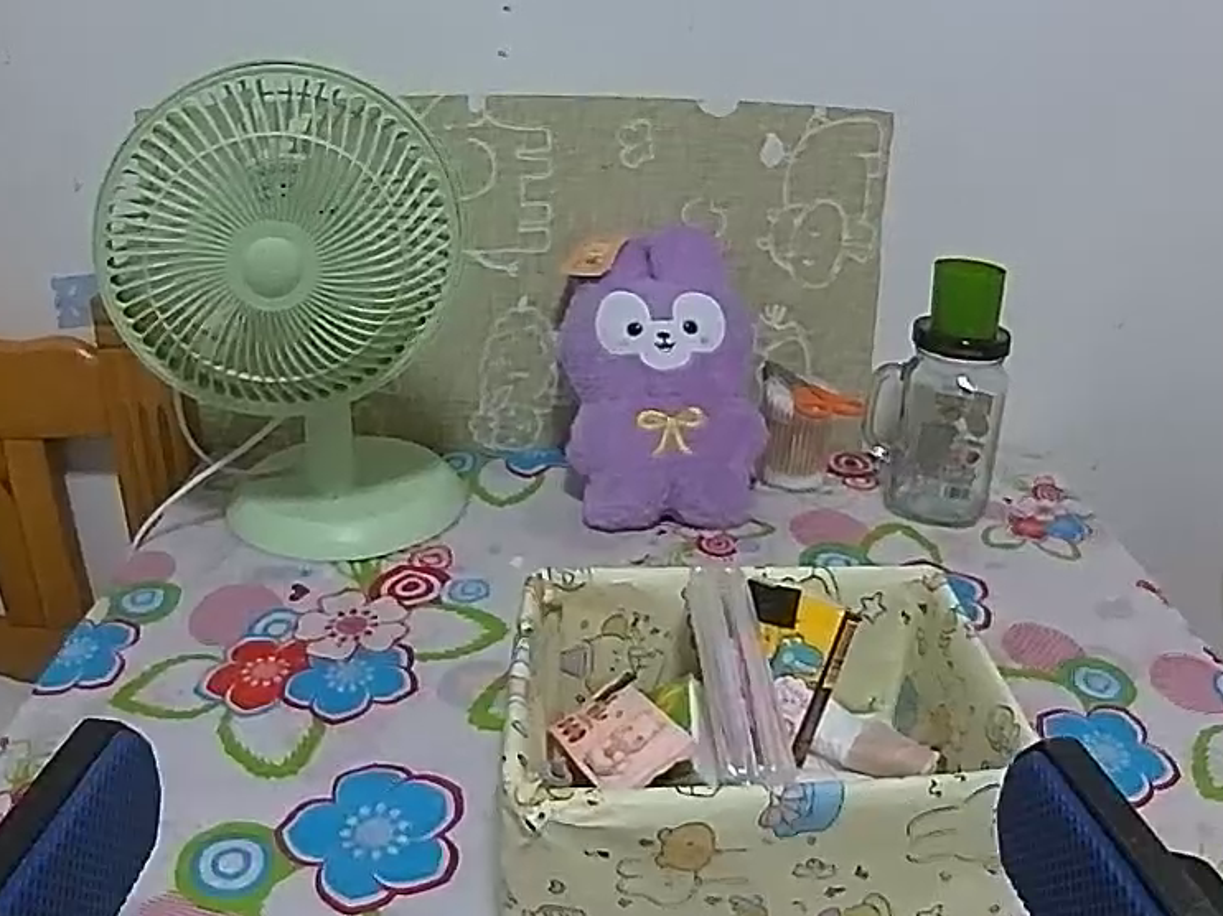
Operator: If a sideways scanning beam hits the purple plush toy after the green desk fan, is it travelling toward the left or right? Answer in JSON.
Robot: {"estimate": "right"}
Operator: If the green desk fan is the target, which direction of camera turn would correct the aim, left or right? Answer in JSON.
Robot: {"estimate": "left"}
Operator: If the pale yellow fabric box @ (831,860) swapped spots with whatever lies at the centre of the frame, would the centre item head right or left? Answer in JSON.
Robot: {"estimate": "right"}
